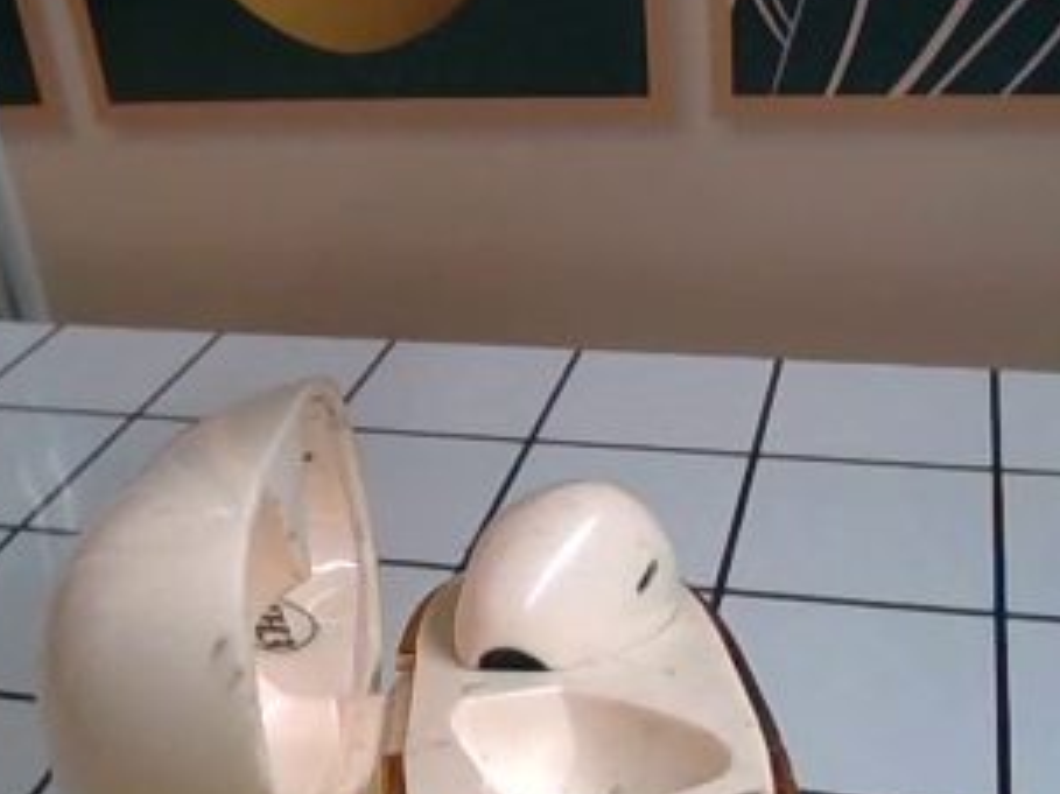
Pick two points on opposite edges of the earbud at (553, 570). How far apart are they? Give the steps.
Actual size ≈ 1.2 cm
Edges: (530, 499), (584, 662)
Apparent size = sqrt((584 - 530)^2 + (662 - 499)^2) = 172 px
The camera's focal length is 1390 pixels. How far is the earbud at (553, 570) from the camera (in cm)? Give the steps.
Distance = focal length * actual size / apparent size = 1390 * 1.2 / 172 = 9.7 cm
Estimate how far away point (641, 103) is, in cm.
69.6
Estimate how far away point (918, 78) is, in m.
0.656
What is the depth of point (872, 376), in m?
0.650
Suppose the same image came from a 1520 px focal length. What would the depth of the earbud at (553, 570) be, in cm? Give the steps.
Distance = focal length * actual size / apparent size = 1520 * 1.2 / 172 = 10.6 cm
